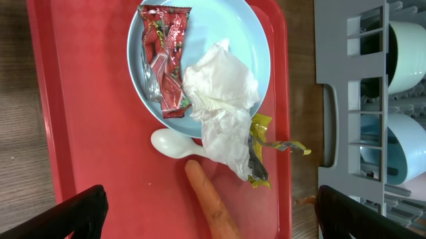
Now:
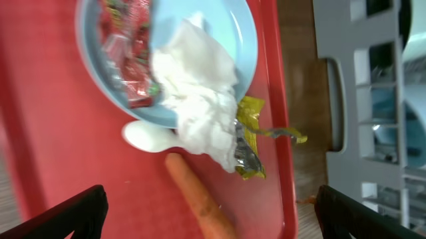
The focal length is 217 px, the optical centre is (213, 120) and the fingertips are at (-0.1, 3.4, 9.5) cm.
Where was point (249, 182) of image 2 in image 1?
[253, 190]
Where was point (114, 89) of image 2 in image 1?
[148, 99]
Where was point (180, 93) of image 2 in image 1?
[206, 107]
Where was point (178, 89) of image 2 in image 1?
[205, 103]
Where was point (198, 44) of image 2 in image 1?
[227, 65]
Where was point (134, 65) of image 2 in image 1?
[170, 80]
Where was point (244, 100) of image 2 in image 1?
[255, 117]
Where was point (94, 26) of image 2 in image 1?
[137, 43]
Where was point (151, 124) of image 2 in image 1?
[177, 132]
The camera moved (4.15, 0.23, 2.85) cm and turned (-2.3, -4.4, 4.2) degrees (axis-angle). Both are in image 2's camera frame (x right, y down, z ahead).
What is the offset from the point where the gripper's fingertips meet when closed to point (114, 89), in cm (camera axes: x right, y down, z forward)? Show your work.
In image 1: (148, 99)
Lens distortion: small
Corrected for the turn = (148, 99) rotated by (2.3, 4.4, -4.2) degrees = (164, 95)
Parallax in x = 164 - 114 = 50 px
Pixels from centre = 164 - 213 = -49 px
Depth = (focal length * move right - pixels from centre * move ahead) / parallax = (217 * 4.15 - (-49) * 2.85) / 50 = (900.55 - (-139.65)) / 50 = 1040.2 / 50 = 20.8 cm
Right of the camera = (x - centre x) * depth / focal length = (114 - 213) * 20.8 / 217 = -9.5 cm
Down from the camera = (y - centre y) * depth / focal length = (89 - 120) * 20.8 / 217 = -3.0 cm
Offset = (right, down, depth) - fingertips = (-9.5, -3.0, 20.8) - (-0.1, 3.4, 9.5) = (-9.4, -6.4, 11.3) cm
If I closed now, would that point be between the fingertips? no
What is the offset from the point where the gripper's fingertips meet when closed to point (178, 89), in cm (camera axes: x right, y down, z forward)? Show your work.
In image 1: (205, 103)
Lens distortion: small
Corrected for the turn = (205, 103) rotated by (2.3, 4.4, -4.2) degrees = (220, 94)
Parallax in x = 220 - 178 = 42 px
Pixels from centre = 220 - 213 = 7 px
Depth = (focal length * move right - pixels from centre * move ahead) / parallax = (217 * 4.15 - 7 * 2.85) / 42 = (900.55 - 19.95) / 42 = 880.6 / 42 = 21.0 cm
Right of the camera = (x - centre x) * depth / focal length = (178 - 213) * 21.0 / 217 = -3.4 cm
Down from the camera = (y - centre y) * depth / focal length = (89 - 120) * 21.0 / 217 = -3.0 cm
Offset = (right, down, depth) - fingertips = (-3.4, -3.0, 21.0) - (-0.1, 3.4, 9.5) = (-3.3, -6.4, 11.5) cm
If I closed now, would that point be between the fingertips? no
